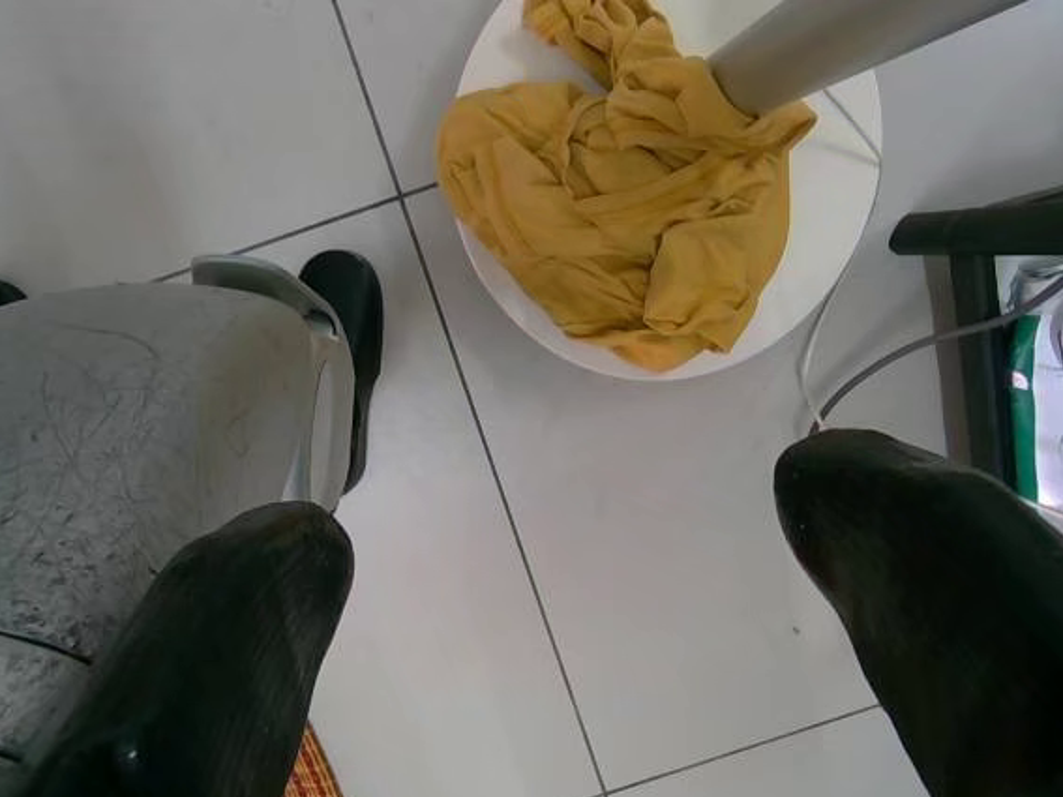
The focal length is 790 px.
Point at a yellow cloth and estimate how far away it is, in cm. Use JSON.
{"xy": [632, 205], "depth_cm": 50.5}
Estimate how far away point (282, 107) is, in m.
0.59
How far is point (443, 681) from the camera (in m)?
0.73
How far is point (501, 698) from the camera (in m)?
0.74
